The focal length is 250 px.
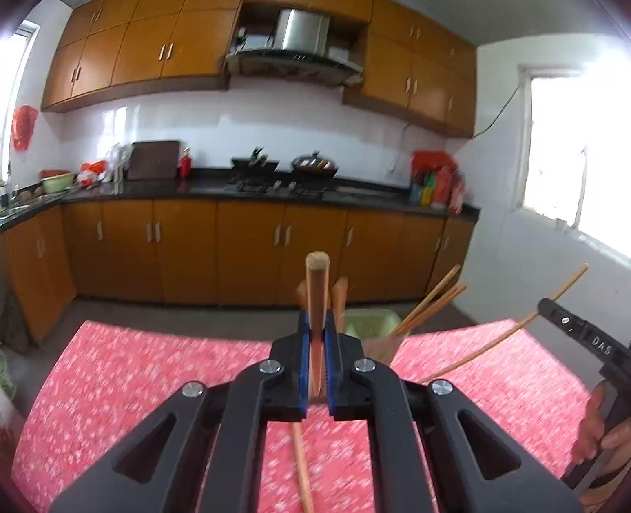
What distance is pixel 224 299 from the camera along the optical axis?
147.0 cm

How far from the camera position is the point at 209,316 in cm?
143.6

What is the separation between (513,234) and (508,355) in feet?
4.50

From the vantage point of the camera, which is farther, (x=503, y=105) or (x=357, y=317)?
(x=503, y=105)

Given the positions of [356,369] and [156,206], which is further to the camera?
[156,206]

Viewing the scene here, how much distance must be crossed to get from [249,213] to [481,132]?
1942 millimetres

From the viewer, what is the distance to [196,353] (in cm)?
39.8

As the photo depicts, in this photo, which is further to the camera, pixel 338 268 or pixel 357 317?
pixel 338 268

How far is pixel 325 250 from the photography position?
1.51 m

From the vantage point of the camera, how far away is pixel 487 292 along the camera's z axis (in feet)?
5.33

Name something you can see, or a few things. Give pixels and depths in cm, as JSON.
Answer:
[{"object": "green holder", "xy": [368, 323], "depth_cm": 36.1}, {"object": "red floral tablecloth", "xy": [154, 378], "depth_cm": 31.7}]

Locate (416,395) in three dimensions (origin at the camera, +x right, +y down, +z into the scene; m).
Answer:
(0.033, 0.046, 0.069)

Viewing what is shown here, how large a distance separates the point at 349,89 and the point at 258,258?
136.2 cm

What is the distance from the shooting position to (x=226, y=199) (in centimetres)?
124.4

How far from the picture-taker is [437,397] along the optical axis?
61mm

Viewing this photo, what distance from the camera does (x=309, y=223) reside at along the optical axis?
1.42 m

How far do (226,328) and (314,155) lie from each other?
1.20 meters

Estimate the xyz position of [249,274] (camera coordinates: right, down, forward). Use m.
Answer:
(-0.388, 0.106, 1.449)
